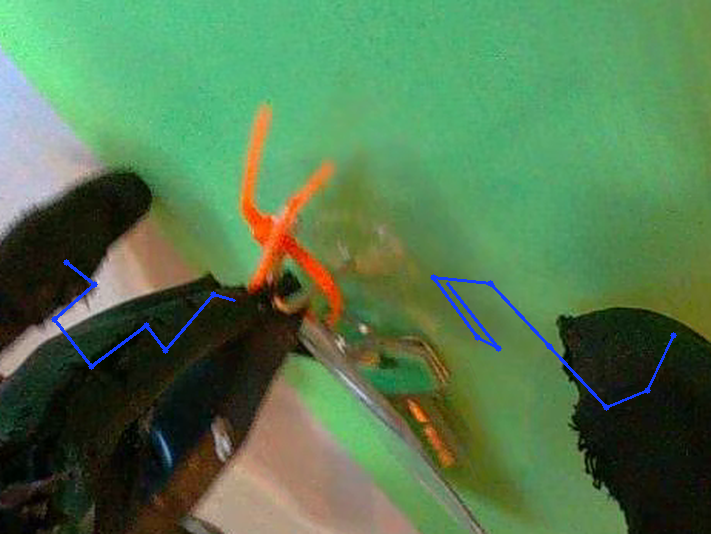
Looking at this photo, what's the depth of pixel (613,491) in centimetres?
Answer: 8.5 centimetres
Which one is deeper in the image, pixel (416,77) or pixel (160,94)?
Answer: Pixel (160,94)
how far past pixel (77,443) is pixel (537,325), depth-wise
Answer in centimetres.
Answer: 5.8 centimetres
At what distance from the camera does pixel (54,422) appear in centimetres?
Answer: 6.5 centimetres
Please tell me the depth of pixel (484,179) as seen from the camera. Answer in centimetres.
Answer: 10.2 centimetres
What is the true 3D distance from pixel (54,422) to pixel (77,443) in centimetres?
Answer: 0.4 centimetres
